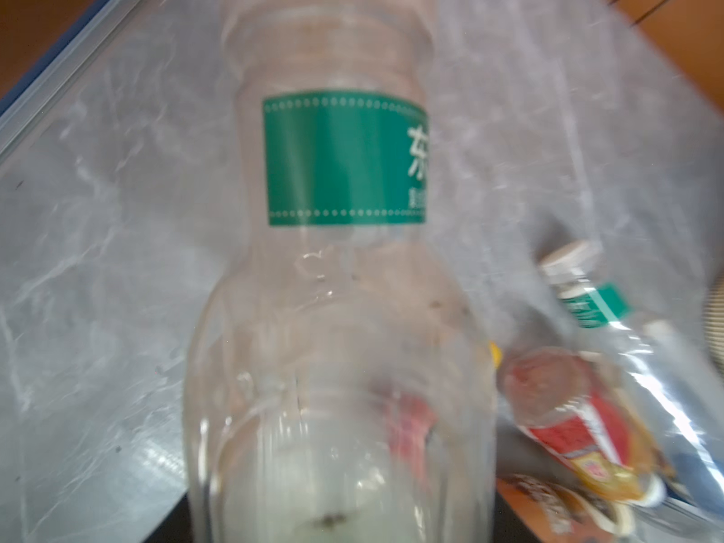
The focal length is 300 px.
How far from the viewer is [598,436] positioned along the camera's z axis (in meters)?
0.210

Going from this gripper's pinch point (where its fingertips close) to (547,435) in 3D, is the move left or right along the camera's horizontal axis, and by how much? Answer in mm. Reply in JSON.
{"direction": "right", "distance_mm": 133}

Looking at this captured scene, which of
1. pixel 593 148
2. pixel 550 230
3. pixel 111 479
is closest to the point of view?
pixel 111 479

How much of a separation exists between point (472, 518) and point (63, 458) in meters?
0.242

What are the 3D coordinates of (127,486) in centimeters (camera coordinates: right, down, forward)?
(-14.8, 12.7, 18.4)

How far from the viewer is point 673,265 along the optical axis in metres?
0.338

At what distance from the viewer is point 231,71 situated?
0.224 m

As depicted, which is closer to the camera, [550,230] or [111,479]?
[111,479]

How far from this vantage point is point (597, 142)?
324mm

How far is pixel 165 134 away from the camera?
0.207m

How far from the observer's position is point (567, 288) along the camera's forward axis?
0.269 m

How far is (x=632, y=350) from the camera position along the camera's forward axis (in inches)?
9.74

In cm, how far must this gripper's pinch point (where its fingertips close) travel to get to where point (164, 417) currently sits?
16.3

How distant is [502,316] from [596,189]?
0.165 meters

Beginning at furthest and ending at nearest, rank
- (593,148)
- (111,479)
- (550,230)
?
(593,148) → (550,230) → (111,479)

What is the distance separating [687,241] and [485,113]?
26.2cm

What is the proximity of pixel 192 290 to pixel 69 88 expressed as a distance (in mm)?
154

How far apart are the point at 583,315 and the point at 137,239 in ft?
1.132

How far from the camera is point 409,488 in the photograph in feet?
0.275

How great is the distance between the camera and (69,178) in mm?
188

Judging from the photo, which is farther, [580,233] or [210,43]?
[580,233]

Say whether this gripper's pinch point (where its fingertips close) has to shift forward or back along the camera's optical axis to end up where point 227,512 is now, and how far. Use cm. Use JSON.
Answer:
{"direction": "back", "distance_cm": 3.5}

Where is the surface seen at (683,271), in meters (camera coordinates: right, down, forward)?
(0.334, 0.000, 0.342)

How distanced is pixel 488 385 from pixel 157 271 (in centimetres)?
26.9

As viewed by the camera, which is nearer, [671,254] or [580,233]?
[580,233]

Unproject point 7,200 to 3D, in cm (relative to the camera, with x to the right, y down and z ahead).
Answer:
(-22.5, -4.2, 17.7)

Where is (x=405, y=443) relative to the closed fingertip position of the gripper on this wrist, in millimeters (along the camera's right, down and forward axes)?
(24, 17, 34)
